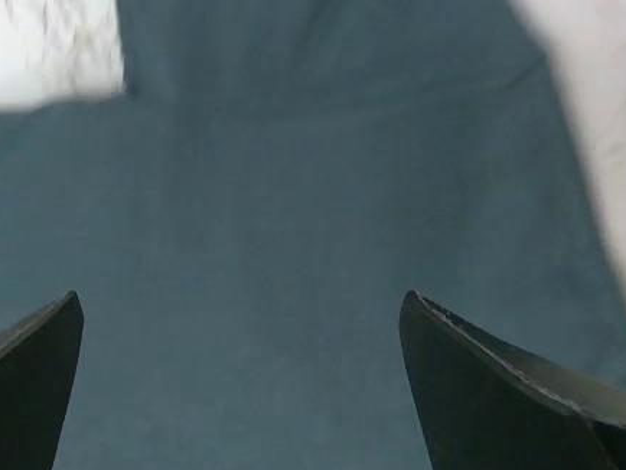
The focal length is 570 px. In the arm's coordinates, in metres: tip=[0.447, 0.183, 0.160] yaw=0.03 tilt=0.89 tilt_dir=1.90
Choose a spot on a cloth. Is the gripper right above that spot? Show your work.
Cloth: at (333, 137)
Where the gripper would land: (344, 261)
Gap right in the image ≈ -0.005 m
Gap up in the image ≈ 0.065 m
Image right, in the arm's axes = (cos(yaw), sin(yaw)) = (cos(0.03), sin(0.03)) = (1.000, 0.030)
Image up, in the arm's axes = (-sin(yaw), cos(yaw)) = (-0.030, 1.000)
Move = gap right · image right + gap up · image up = -0.005 · (1.000, 0.030) + 0.065 · (-0.030, 1.000) = (-0.007, 0.065) m
Target = tip + move = (0.447, 0.183) + (-0.007, 0.065) = (0.440, 0.248) m
Distance to move = √((-0.007)² + 0.065²) = 0.065 m
Lined up (within 0.02 m)? 0.065 ≥ 0.02, so no
